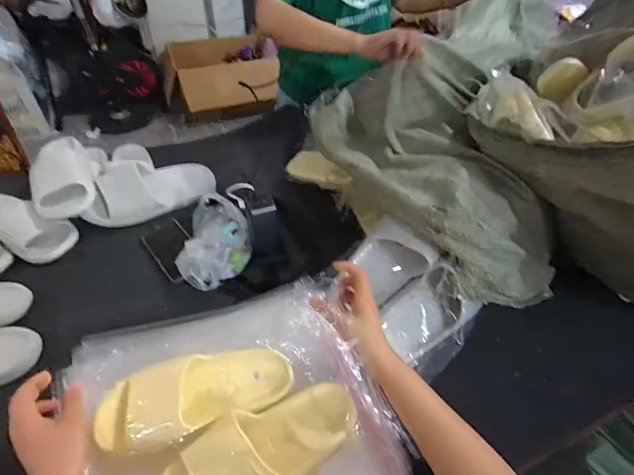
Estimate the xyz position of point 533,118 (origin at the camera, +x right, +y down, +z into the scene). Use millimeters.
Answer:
(339, -187, 558)

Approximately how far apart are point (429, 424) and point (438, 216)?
280 millimetres

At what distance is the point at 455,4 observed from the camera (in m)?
1.026

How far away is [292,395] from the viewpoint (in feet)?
1.615

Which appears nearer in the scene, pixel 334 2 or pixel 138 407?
pixel 138 407

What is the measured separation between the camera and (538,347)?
974 millimetres

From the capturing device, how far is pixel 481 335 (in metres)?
1.097

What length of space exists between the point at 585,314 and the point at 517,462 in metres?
0.542

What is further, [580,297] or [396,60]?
[580,297]

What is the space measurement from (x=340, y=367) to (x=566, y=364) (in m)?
0.732

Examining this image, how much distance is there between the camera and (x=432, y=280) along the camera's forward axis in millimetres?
564

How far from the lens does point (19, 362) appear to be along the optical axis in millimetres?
521

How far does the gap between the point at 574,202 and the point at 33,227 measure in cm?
96.4

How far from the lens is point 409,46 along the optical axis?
654 millimetres

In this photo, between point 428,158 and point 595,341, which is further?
point 595,341

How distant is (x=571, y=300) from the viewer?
81.2 centimetres

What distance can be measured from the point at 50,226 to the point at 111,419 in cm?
44.8

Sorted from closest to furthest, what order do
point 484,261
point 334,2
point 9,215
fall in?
point 484,261
point 9,215
point 334,2

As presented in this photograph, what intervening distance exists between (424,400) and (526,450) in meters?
0.875

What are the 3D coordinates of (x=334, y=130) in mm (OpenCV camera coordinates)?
(37, -224, 744)

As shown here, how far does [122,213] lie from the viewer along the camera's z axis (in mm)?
744

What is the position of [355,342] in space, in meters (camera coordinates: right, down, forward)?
(0.046, 0.127, 0.428)

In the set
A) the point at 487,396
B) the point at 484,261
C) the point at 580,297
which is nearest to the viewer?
the point at 484,261
